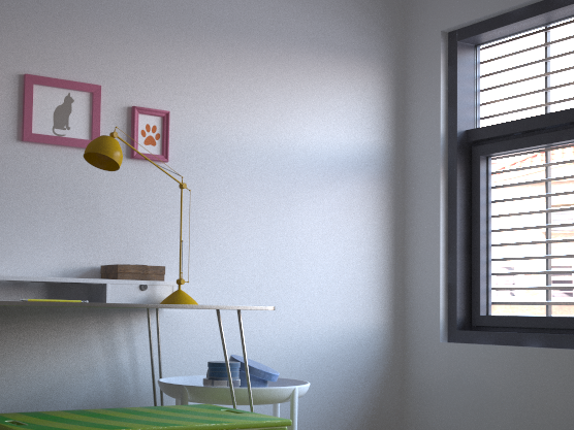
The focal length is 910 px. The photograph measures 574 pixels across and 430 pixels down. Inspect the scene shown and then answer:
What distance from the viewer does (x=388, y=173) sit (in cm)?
469

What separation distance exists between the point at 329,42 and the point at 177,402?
1931 mm

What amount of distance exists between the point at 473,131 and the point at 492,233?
506 mm

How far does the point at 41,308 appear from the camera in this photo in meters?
3.56

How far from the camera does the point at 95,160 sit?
3.41 m

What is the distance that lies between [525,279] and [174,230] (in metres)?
1.64

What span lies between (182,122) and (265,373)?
3.91 ft

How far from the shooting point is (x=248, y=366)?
3518 mm

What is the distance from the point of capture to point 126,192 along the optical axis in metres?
3.82

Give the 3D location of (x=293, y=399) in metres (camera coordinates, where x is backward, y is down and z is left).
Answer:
(-3.35, 0.68, -0.02)

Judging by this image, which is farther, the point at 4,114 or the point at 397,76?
the point at 397,76

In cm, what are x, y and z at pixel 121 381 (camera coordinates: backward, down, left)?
(-373, 69, 69)

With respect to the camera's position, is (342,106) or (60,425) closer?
(60,425)

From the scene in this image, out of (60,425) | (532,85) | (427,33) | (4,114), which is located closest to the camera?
(60,425)

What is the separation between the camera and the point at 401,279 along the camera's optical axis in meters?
4.68

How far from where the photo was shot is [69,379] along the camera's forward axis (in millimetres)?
3603

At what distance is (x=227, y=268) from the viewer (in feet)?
13.4

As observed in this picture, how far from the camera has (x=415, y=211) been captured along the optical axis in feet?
15.3

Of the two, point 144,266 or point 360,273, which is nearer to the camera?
point 144,266

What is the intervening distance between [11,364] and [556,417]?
7.38 ft

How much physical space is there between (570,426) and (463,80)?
174 centimetres

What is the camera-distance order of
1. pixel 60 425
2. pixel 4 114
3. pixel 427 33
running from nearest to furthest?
pixel 60 425 → pixel 4 114 → pixel 427 33

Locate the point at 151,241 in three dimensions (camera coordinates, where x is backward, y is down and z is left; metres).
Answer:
(-3.87, 0.11, 0.58)
